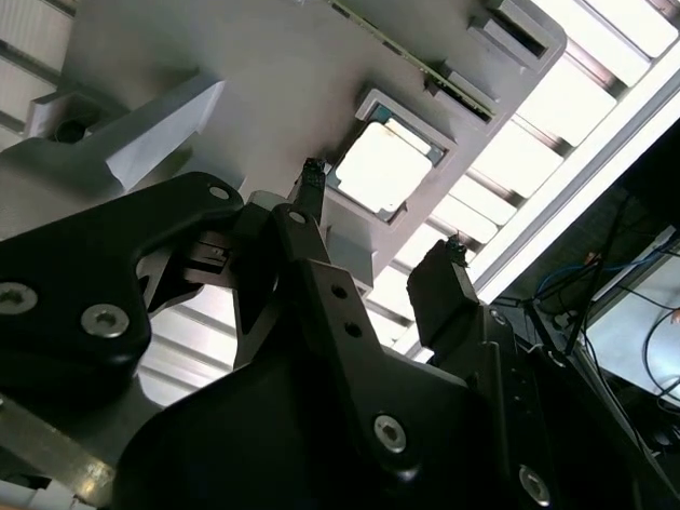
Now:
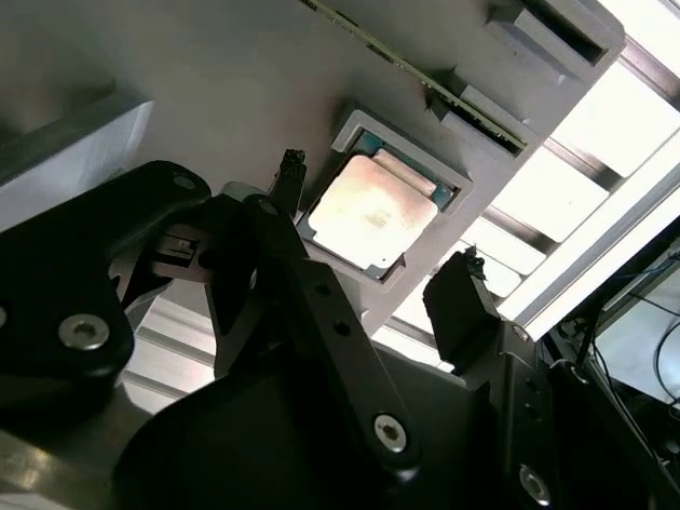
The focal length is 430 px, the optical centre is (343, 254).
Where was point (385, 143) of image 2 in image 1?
[394, 113]
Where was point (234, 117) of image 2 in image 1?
[283, 93]
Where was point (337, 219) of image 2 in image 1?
[357, 171]
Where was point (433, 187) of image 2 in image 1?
[428, 148]
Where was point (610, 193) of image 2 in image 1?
[564, 159]
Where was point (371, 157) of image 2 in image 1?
[384, 124]
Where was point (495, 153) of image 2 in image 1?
[473, 122]
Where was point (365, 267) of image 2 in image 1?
[376, 211]
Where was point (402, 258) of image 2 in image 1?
[404, 205]
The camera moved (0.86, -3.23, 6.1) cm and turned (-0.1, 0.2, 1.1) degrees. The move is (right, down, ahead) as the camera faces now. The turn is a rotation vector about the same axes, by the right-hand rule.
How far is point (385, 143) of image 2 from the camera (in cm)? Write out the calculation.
Same point in image 1: (394, 113)
Lens distortion: small
Corrected for the turn = (394, 113) rotated by (0.1, -0.2, -1.1) degrees = (390, 111)
Parallax in y = 111 − 143 = -32 px
Pixels from centre = 111 − 254 = -143 px
Depth = (focal length × move down − pixels from centre × move ahead) / parallax = (430 × (-3.23) − (-143) × 6.1) / (-32) = (-1388.9 − (-872.3)) / (-32) = -516.6 / (-32) = 16.1 cm
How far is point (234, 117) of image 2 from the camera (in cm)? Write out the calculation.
Same point in image 1: (283, 93)
Lens distortion: small
Corrected for the turn = (283, 93) rotated by (0.1, -0.2, -1.1) degrees = (278, 93)
Parallax in x = 278 − 234 = 44 px
Pixels from centre = 278 − 343 = -65 px
Depth = (focal length × move right − pixels from centre × move ahead) / parallax = (430 × 0.86 − (-65) × 6.1) / 44 = (369.8 − (-396.5)) / 44 = 766.3 / 44 = 17.4 cm
